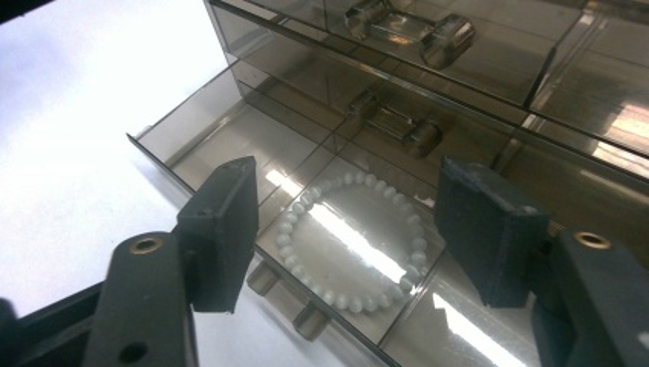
Q1. What's the range from the camera to the point at (218, 45)?
A1. 25 centimeters.

Q2. Which one's further back, the point at (603, 158) or the point at (100, 26)?
A2. The point at (100, 26).

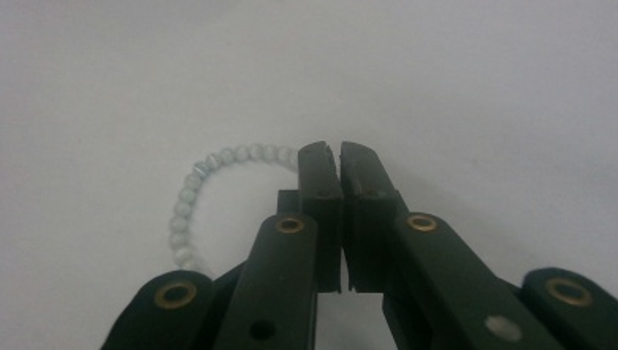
Q3. What's the range from the camera to the point at (7, 171)?
A3. 14 centimeters.

Q4. Which one's further back, the point at (290, 0) or the point at (251, 148)?
A4. The point at (290, 0).

